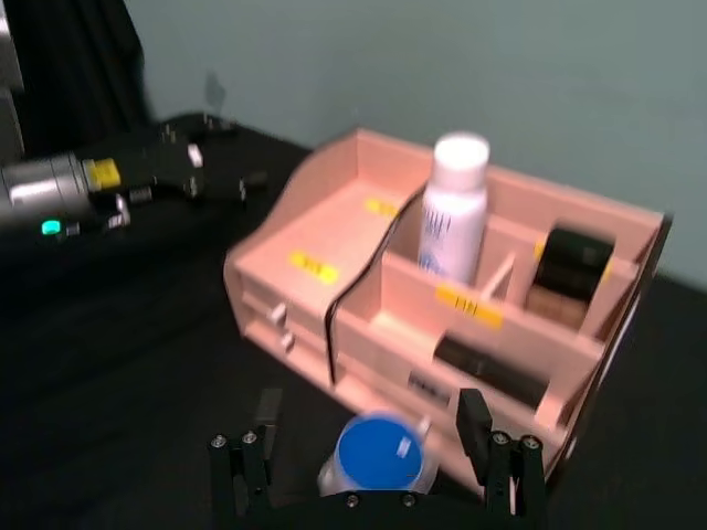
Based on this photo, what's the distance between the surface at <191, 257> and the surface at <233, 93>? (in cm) 41.4 centimetres
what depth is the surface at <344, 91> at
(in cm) 62.4 centimetres
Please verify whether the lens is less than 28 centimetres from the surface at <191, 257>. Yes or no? no
